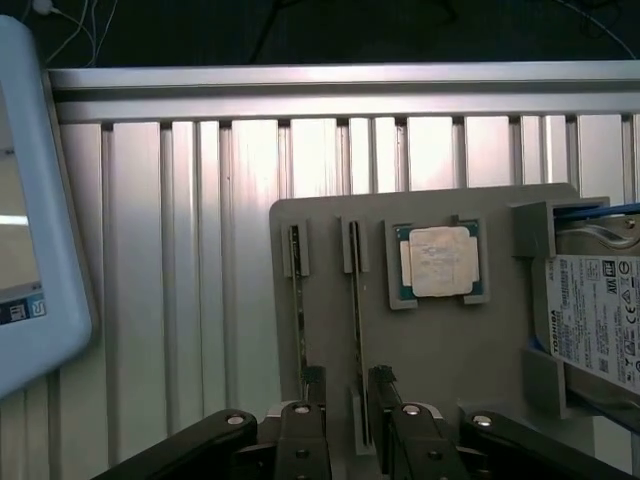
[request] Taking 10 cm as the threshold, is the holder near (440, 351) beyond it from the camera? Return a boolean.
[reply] True
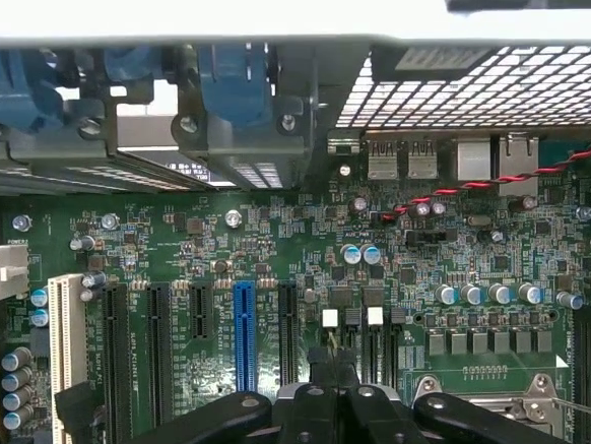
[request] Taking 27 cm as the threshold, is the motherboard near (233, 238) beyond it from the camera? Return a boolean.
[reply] False
